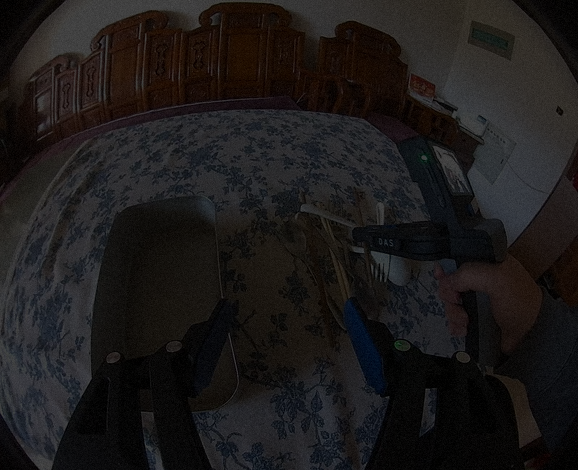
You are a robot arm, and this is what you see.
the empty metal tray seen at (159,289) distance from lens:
206 mm.
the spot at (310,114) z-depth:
620 mm.
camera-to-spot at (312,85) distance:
884 mm.
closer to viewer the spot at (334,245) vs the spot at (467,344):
The spot at (467,344).
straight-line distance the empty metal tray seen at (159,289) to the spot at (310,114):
658 mm.
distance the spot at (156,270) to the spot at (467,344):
332 mm.
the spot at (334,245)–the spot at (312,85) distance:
996 mm.
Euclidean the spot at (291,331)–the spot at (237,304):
58 mm.
